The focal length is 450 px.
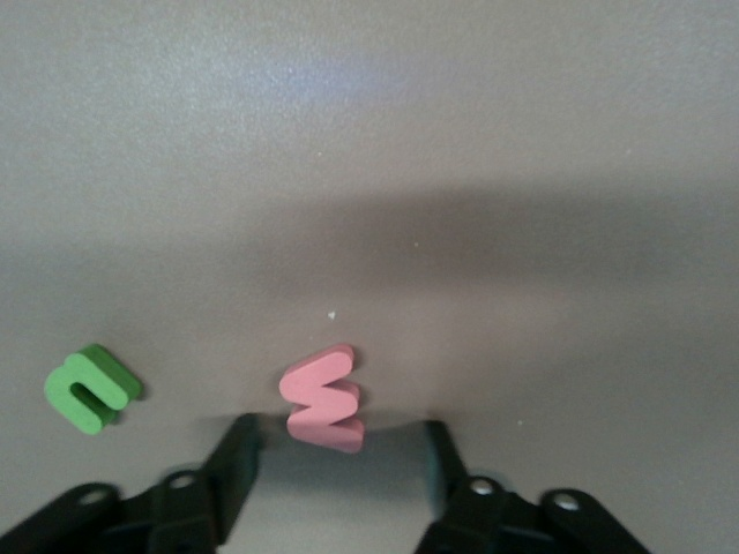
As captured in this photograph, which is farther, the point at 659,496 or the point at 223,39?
the point at 659,496

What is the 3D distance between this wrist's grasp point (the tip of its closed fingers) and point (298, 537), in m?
0.040

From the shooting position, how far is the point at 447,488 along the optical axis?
0.116m

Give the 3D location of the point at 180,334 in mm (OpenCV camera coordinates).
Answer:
(-63, 18, 147)

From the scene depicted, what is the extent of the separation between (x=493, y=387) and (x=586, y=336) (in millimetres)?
33

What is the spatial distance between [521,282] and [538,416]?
0.154 feet

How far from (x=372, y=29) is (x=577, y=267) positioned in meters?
0.091

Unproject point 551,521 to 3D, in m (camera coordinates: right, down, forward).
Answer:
(0.040, 0.054, 0.098)

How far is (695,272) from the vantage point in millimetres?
134

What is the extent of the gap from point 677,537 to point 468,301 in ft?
0.383

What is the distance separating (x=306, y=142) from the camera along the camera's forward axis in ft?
0.425

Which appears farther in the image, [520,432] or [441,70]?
[520,432]

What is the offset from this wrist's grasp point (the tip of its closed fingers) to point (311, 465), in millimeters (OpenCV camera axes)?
(-11, 6, -7)

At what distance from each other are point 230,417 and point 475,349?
86 millimetres

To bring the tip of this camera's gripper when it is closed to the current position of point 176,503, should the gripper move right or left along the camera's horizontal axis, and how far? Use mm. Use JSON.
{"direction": "left", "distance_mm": 36}

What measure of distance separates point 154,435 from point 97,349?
0.036m

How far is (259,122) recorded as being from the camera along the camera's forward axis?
0.129 m

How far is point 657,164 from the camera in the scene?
0.415ft

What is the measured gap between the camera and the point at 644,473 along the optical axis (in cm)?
15.2

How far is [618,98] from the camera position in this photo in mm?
123

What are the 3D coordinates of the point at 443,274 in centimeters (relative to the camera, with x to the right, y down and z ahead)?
(2.2, -0.1, 13.7)

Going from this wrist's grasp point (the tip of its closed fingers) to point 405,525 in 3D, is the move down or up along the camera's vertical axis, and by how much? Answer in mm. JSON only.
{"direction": "down", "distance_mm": 30}

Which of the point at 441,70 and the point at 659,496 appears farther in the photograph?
the point at 659,496

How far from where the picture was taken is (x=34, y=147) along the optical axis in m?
0.134

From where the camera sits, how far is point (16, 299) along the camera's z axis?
14.6 centimetres
